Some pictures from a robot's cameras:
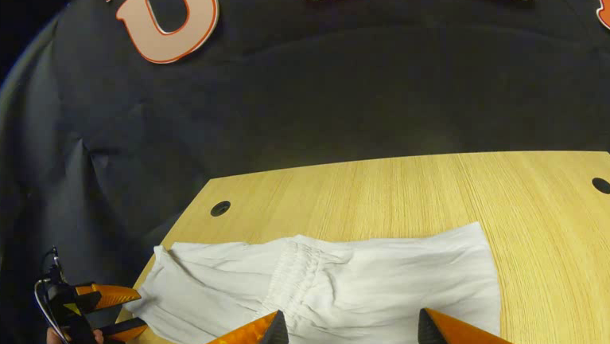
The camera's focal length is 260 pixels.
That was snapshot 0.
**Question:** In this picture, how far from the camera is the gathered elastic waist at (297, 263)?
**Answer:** 294 mm

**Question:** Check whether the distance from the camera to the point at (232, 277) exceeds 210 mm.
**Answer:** Yes

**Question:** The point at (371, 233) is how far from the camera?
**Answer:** 386 mm

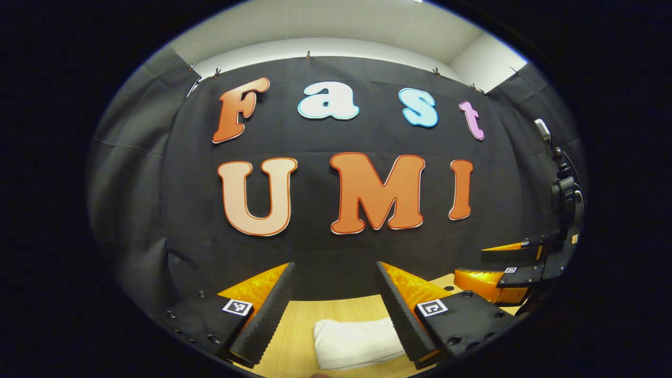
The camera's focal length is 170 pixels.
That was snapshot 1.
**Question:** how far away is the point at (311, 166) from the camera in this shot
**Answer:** 524 mm

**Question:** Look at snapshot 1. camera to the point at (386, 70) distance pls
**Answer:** 524 mm

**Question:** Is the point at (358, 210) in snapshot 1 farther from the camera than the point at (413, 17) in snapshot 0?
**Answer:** Yes

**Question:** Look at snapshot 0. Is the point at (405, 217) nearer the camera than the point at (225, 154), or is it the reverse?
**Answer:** The point at (405, 217)

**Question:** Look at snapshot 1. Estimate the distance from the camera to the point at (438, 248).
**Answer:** 549 mm

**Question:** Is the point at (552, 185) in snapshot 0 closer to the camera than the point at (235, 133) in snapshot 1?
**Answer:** Yes

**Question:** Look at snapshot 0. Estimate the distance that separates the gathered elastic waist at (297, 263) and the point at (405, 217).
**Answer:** 205 mm

